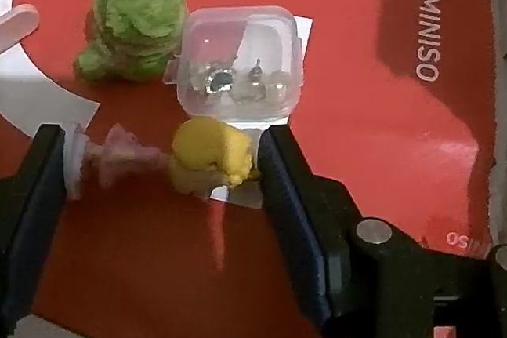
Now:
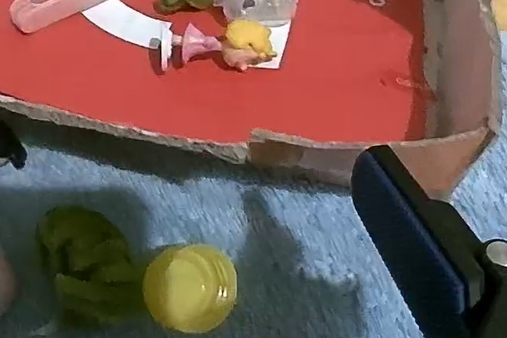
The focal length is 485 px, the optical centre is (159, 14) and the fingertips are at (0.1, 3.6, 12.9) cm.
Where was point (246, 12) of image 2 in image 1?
[215, 98]
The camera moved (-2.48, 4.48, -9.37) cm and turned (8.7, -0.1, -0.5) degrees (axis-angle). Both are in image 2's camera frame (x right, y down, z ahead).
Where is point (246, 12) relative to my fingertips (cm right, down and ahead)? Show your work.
Same point in image 1: (215, 98)
Lens distortion: small
Corrected for the turn = (215, 98) rotated by (-8.7, 0.1, 0.5) degrees = (217, 177)
Parallax in y = 177 - 12 = 165 px
Pixels from centre = 177 - 14 = 163 px
Depth = (focal length * move down - pixels from centre * move ahead) / parallax = (485 * 4.48 - 163 * (-9.37)) / 165 = (2172.8 - (-1527.31)) / 165 = 3700.11 / 165 = 22.4 cm
Right of the camera = (x - centre x) * depth / focal length = (246 - 159) * 22.4 / 485 = 4.0 cm
Down from the camera = (y - centre y) * depth / focal length = (12 - 14) * 22.4 / 485 = -0.1 cm
From the fingertips = (right, down, depth) - fingertips = (4.0, -0.1, 22.4) - (0.1, 3.6, 12.9) = (3.9, -3.7, 9.5) cm
Between the fingers? no
